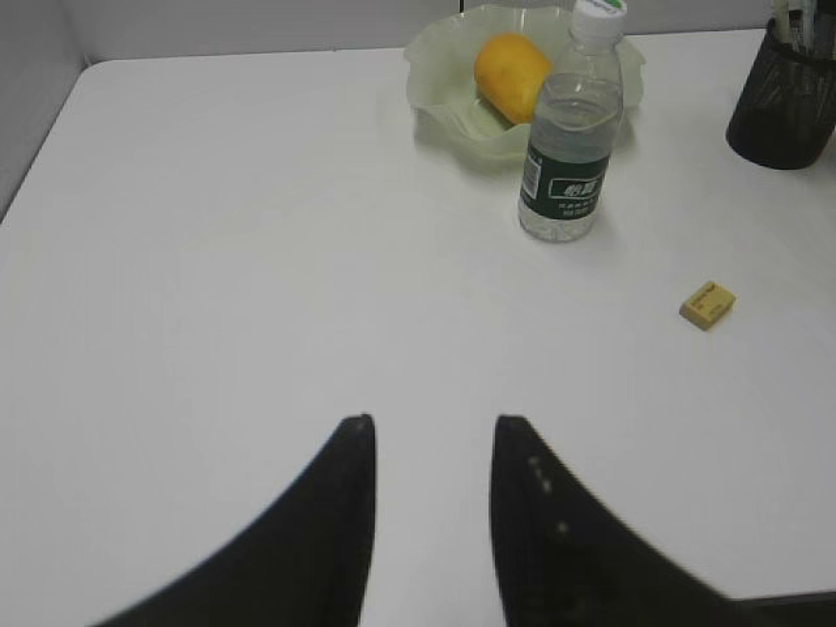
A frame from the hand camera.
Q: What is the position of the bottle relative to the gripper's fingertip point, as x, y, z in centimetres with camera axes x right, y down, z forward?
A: (10.0, -15.1, 29.3)
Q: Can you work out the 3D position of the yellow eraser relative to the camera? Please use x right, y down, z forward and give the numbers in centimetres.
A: (19.9, 0.6, 43.8)
